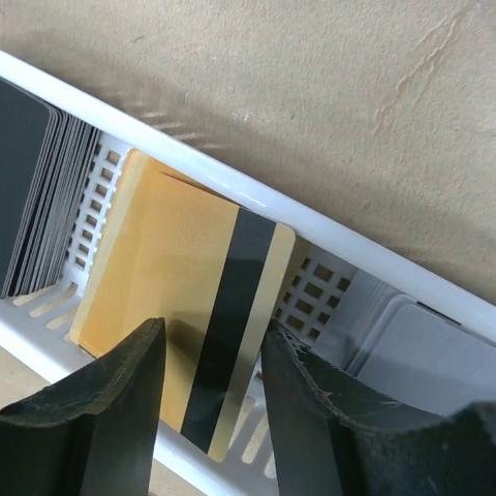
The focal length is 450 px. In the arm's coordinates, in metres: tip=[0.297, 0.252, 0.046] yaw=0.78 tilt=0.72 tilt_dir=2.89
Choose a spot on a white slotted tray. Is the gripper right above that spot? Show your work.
White slotted tray: at (27, 320)
Where the gripper would land: (211, 333)
Error right in the image ≈ -0.085 m
Error up in the image ≈ -0.009 m, after correcting for the viewing angle (in raw pixels, the point is above the landing spot)
Image right, in the arm's axes = (cos(yaw), sin(yaw)) = (cos(0.78), sin(0.78)) = (0.711, 0.703)
Image up, in the arm's axes = (-sin(yaw), cos(yaw)) = (-0.703, 0.711)
Move = error right · image right + error up · image up = -0.085 · (0.711, 0.703) + (-0.009) · (-0.703, 0.711) = (-0.054, -0.066) m
Goal = tip + move = (0.297, 0.252) + (-0.054, -0.066) = (0.243, 0.186) m
Length of the move = √((-0.054)² + (-0.066)²) = 0.085 m
Lined up (within 0.02 m)? 0.085 ≥ 0.02, so no
